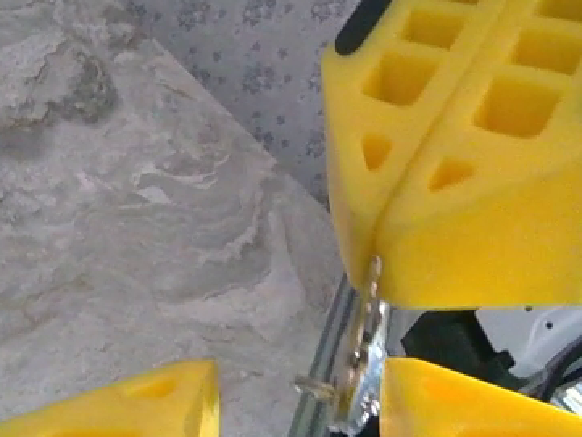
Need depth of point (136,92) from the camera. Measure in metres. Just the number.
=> 0.634
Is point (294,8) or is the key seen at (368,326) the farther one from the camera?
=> point (294,8)
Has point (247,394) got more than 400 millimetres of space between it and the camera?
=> Yes.
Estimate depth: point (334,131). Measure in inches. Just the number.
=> 3.8
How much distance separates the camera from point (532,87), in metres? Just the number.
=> 0.091
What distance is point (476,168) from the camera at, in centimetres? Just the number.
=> 8.6
